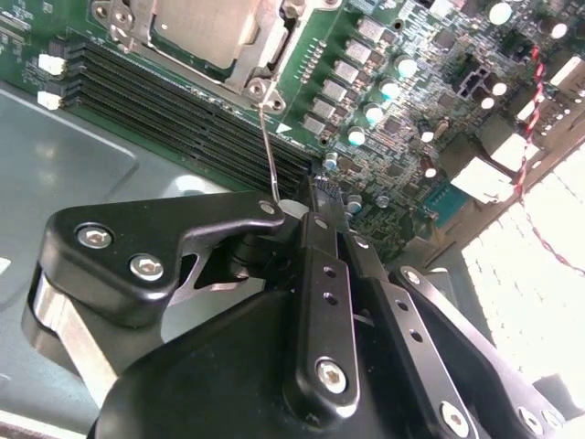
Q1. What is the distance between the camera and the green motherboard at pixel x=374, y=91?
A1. approximately 7.1 inches

